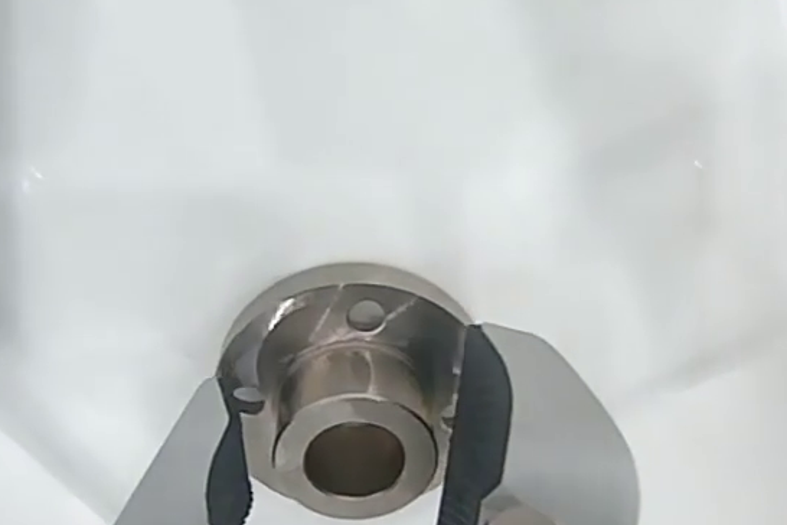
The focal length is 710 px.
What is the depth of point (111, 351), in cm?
14.5
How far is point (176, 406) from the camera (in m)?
0.154
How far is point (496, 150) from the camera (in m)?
0.129
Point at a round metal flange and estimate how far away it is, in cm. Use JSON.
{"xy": [340, 367], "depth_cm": 13.3}
